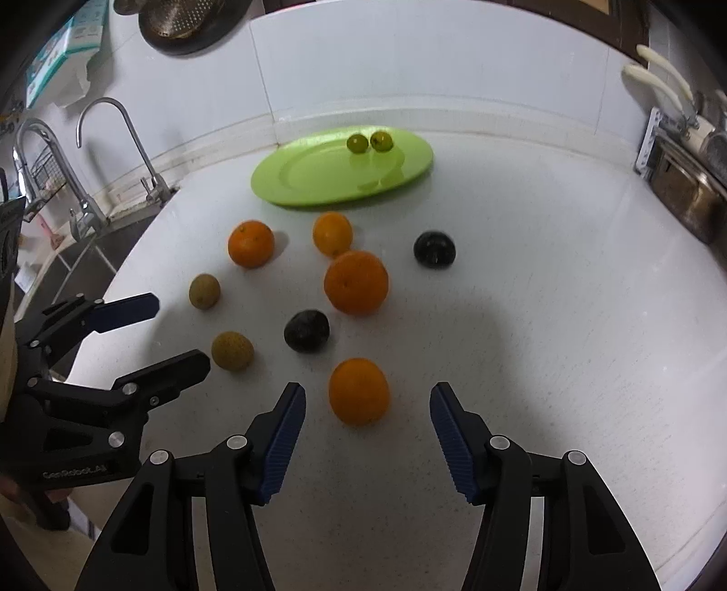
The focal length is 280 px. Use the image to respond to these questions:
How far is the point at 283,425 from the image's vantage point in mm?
87

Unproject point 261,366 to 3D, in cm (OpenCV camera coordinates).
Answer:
(-6.8, 3.5, 16.7)

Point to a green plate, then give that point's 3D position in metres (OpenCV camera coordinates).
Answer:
[309,177], at (-0.068, -0.156, 0.295)

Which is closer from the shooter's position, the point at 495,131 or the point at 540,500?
the point at 540,500

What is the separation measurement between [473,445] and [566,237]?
0.235 metres

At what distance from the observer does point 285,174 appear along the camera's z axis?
30.6 centimetres

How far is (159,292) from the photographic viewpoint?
222 millimetres

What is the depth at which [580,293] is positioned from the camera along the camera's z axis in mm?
173

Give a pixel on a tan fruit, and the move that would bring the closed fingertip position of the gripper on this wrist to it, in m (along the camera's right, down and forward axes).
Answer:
(233,351), offset (-0.082, -0.012, 0.025)

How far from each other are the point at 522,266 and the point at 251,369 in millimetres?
211

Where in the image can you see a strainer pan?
[191,22]

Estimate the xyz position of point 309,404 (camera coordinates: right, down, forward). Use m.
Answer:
(-0.033, 0.053, 0.151)

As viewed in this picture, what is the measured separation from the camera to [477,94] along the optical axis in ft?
1.026

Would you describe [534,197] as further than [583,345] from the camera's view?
Yes

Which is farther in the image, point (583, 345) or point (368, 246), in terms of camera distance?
point (368, 246)

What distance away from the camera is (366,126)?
34.6 centimetres

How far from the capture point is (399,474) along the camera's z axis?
0.124m

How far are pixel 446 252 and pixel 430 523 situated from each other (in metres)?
0.164

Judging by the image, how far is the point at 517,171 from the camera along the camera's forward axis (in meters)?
0.283

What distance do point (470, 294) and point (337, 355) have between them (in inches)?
3.86
